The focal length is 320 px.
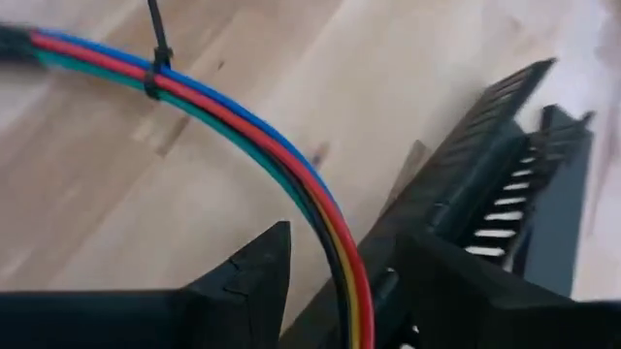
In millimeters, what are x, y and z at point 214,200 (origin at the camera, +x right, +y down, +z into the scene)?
(-48, 12, 155)

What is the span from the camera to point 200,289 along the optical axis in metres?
0.058

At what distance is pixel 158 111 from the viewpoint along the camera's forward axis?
0.152 m

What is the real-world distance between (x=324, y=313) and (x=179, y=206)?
8.6cm

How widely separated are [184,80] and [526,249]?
0.804 feet

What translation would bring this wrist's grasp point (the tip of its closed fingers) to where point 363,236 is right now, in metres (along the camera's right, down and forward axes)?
(0.019, 0.016, 0.073)

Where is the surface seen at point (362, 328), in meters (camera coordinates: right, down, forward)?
(0.020, 0.060, 0.124)

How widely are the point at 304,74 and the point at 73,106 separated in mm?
116

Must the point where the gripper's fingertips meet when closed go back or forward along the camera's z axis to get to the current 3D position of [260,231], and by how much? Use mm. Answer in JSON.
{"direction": "forward", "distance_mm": 51}

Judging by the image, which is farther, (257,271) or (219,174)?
(219,174)

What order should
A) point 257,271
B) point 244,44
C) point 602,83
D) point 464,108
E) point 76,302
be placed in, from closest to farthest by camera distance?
1. point 76,302
2. point 257,271
3. point 244,44
4. point 464,108
5. point 602,83

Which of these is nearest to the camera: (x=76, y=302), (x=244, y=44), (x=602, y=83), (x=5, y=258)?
(x=76, y=302)

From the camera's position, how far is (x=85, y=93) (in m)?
0.142

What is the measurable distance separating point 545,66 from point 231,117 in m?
0.208

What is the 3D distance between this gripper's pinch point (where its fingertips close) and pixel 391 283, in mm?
48

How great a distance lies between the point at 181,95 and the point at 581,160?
0.309m

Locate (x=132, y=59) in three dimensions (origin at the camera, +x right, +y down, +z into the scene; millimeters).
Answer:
(-75, -49, 130)

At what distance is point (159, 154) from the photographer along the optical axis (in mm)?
149

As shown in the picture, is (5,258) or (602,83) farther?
(602,83)

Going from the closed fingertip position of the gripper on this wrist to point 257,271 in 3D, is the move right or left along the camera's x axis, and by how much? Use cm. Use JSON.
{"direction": "left", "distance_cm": 2.2}

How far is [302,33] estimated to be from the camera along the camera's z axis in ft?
0.622

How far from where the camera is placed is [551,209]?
0.238 m

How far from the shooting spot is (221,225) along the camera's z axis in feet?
0.504

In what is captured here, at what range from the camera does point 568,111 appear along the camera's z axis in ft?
0.897

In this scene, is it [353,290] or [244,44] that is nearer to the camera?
[353,290]

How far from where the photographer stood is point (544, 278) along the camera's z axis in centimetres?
22.5

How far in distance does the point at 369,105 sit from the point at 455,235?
0.309 feet
